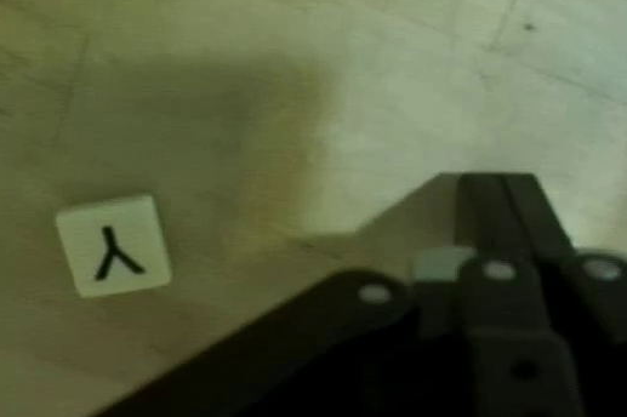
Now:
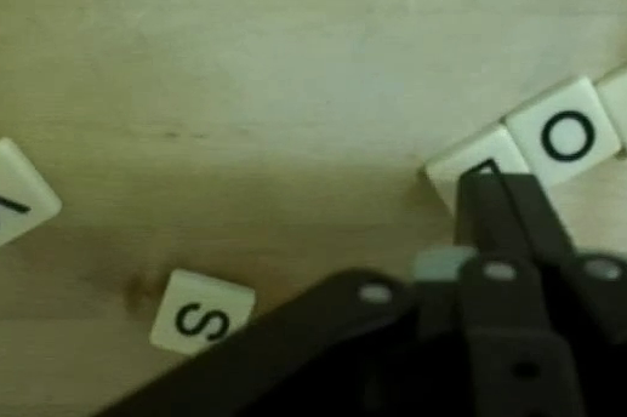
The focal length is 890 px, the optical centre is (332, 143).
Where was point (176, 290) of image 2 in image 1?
hidden
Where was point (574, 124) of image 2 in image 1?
out of view
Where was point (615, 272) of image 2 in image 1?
on the gripper
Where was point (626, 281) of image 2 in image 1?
on the gripper
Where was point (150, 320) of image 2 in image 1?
hidden
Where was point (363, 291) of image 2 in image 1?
on the gripper
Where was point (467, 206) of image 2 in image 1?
on the gripper
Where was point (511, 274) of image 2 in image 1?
on the gripper
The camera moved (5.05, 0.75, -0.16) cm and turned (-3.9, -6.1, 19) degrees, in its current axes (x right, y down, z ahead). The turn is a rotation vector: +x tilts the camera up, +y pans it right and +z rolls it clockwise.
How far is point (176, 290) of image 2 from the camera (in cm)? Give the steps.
Match in image 1: hidden, so can't triangulate
Depth by eye ~ 18.9 cm
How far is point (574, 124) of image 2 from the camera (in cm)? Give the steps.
Match in image 1: out of view, so can't triangulate
Depth by eye ~ 18.0 cm
